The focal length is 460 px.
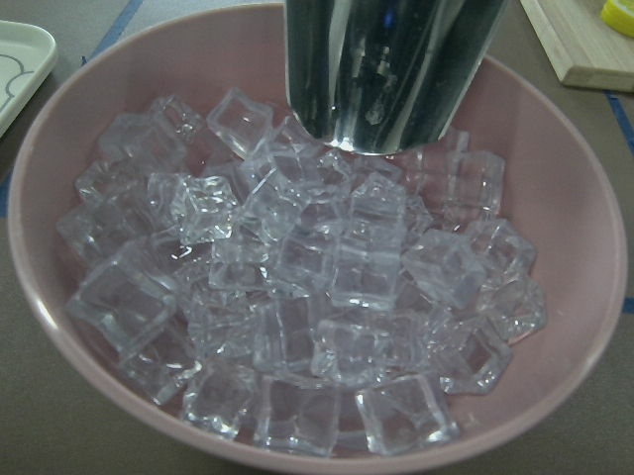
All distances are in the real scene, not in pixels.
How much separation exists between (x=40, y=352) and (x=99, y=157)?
0.092 metres

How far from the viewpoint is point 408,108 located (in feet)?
0.567

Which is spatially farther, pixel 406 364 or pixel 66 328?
pixel 406 364

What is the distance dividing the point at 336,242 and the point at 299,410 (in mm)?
64

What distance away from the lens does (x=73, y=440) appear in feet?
0.602

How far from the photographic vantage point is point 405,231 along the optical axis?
0.193 meters

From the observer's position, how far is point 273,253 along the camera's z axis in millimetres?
173

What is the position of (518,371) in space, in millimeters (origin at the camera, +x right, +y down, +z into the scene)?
(69, 45, 158)

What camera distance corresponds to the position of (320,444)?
0.454 ft

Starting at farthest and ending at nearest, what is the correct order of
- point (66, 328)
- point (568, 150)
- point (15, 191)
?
point (568, 150), point (15, 191), point (66, 328)

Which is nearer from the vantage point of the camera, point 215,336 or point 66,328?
point 66,328

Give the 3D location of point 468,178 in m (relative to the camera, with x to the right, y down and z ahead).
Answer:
(0.070, -0.029, 0.214)

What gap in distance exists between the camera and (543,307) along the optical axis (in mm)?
174

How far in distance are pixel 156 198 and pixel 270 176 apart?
4.5 centimetres

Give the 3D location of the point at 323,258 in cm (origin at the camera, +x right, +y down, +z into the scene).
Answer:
(0.2, 0.7, 17.5)

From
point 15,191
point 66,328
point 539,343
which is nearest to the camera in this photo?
point 66,328

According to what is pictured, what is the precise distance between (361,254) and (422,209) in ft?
0.168

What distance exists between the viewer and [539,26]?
415 mm

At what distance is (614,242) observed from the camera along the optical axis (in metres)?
0.158

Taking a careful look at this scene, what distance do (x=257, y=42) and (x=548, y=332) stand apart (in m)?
0.176

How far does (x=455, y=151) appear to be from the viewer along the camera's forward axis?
0.222 m

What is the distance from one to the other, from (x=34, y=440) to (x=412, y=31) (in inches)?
8.18
